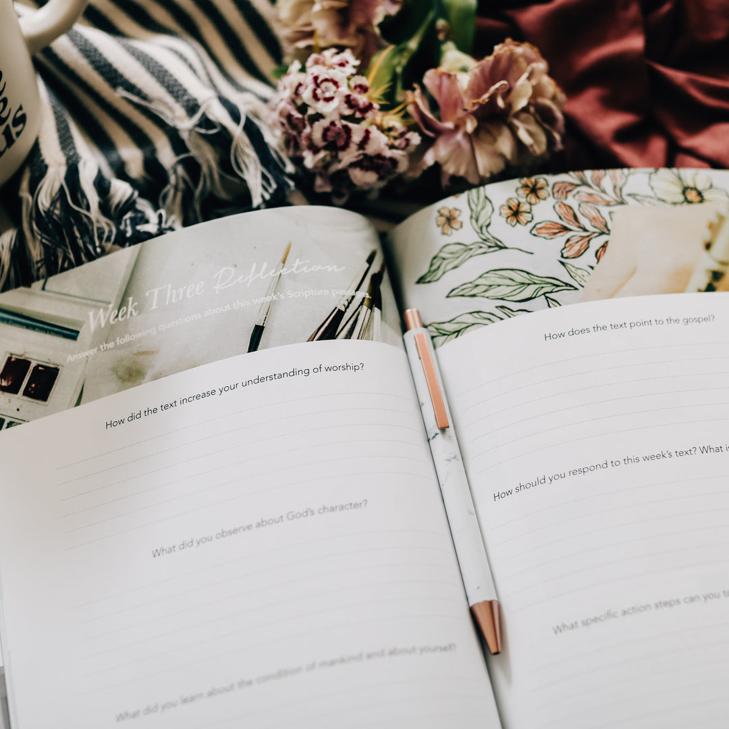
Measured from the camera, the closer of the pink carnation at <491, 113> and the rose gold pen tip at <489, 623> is the rose gold pen tip.
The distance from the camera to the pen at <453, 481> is 34.2cm.
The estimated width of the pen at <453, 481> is 0.9cm.
